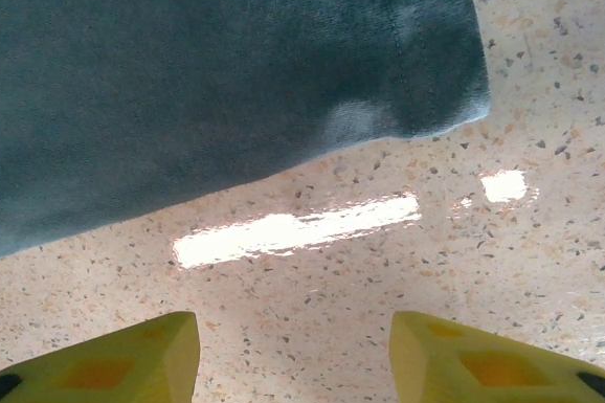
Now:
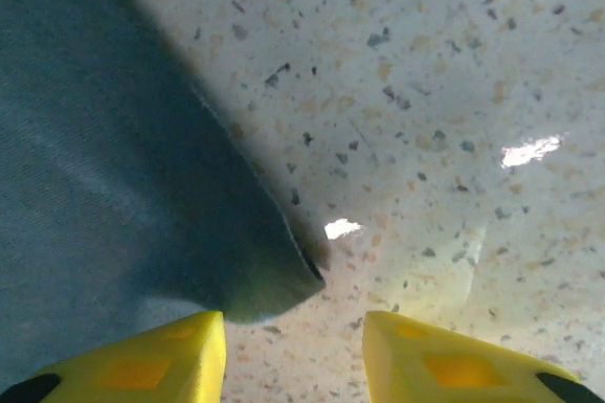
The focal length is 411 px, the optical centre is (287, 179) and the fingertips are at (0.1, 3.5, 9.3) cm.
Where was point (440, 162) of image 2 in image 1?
[572, 77]
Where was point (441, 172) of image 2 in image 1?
[570, 84]
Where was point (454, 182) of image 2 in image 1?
[577, 93]
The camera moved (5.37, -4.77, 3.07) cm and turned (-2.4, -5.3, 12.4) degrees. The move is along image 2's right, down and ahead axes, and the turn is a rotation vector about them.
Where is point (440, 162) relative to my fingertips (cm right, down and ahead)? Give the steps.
Match in image 1: (572, 77)
Lens distortion: small
Without the rotation = (572, 77) rotated by (2.4, 5.3, -12.4) degrees = (603, -18)
Parallax in y = -18 − 162 = -180 px
Pixels from centre = -18 − 179 = -197 px
Depth = (focal length × move down − pixels from centre × move ahead) ÷ parallax = (411 × (-4.77) − (-197) × 3.07) ÷ (-180) = (-1960.47 − (-604.79)) ÷ (-180) = -1355.68 ÷ (-180) = 7.5 cm
Right of the camera = (x − centre x) × depth ÷ focal length = (440 − 287) × 7.5 ÷ 411 = 2.8 cm
Down from the camera = (y − centre y) × depth ÷ focal length = (162 − 179) × 7.5 ÷ 411 = -0.3 cm
From the fingertips = (right, down, depth) − fingertips = (2.8, -0.3, 7.5) − (0.1, 3.5, 9.3) = (2.7, -3.8, -1.8) cm
If I closed now, would that point be between the fingertips? no
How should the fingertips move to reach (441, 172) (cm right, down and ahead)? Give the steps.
Match in image 1: (570, 84)
Lens distortion: small
Without the rotation = (570, 84) rotated by (2.4, 5.3, -12.4) degrees = (602, -10)
Parallax in y = -10 − 172 = -182 px
Pixels from centre = -10 − 179 = -189 px
Depth = (focal length × move down − pixels from centre × move ahead) ÷ parallax = (411 × (-4.77) − (-189) × 3.07) ÷ (-182) = (-1960.47 − (-580.23)) ÷ (-182) = -1380.24 ÷ (-182) = 7.6 cm
Right of the camera = (x − centre x) × depth ÷ focal length = (441 − 287) × 7.6 ÷ 411 = 2.8 cm
Down from the camera = (y − centre y) × depth ÷ focal length = (172 − 179) × 7.6 ÷ 411 = -0.1 cm
From the fingertips = (right, down, depth) − fingertips = (2.8, -0.1, 7.6) − (0.1, 3.5, 9.3) = (2.7, -3.6, -1.7) cm
If I closed now, would that point be between the fingertips? no
